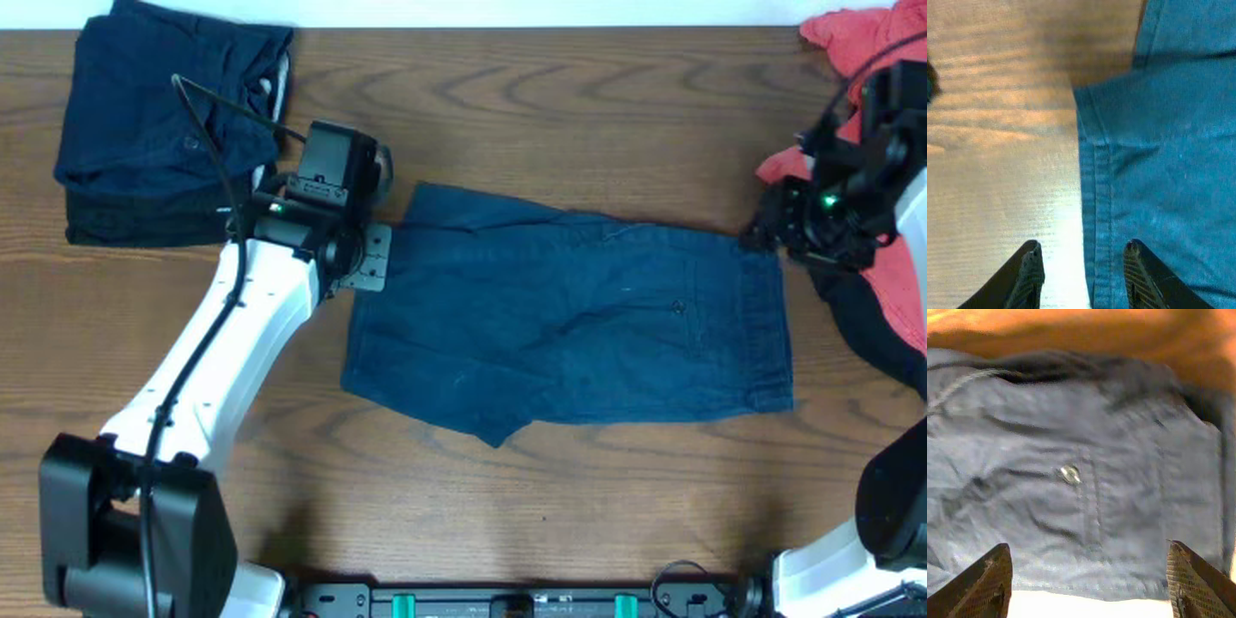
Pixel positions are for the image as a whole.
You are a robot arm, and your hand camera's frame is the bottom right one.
- From the wrist camera, does the shorts near (x=1030, y=464) show up left or right of the gripper?
1: right
2: left
- 2
- From the wrist camera, does the button near (x=1069, y=474) show up left or right of the gripper?
1: left
2: right
- 1
- How far in front of the tool tip does the button near (x=1069, y=474) sit along the approach axis, ignoring sideways offset?
1: 3.7 centimetres
2: 7.3 centimetres
3: 14.4 centimetres
4: 1.9 centimetres
- 3
- How far forward is the shorts near (x=1030, y=464), measured from the fingertips along where the gripper points?
1: 15.7 centimetres
2: 4.7 centimetres
3: 8.6 centimetres
4: 28.7 centimetres
- 1
